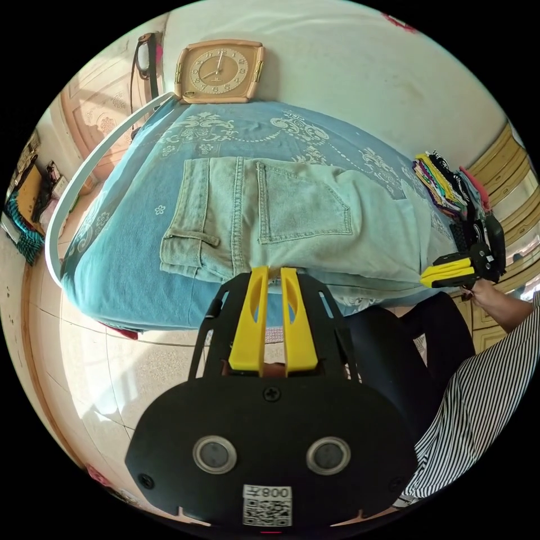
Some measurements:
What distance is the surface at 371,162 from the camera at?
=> 23.6 in.
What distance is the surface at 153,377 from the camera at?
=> 27.2 in.
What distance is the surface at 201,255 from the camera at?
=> 9.6 in.
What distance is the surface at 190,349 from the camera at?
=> 32.1 in.
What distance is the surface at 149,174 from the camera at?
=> 12.7 in.
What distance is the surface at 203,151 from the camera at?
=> 15.2 in.
